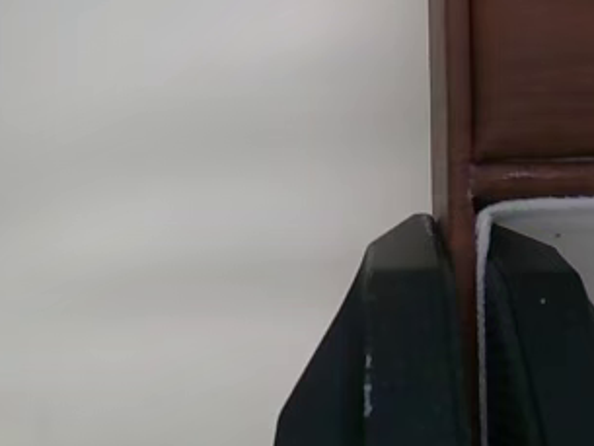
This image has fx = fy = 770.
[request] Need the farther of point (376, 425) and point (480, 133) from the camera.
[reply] Point (480, 133).
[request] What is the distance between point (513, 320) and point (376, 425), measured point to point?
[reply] Approximately 0.018m.
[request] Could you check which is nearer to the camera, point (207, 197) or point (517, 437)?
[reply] Point (517, 437).
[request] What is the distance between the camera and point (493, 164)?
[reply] Approximately 0.082m.
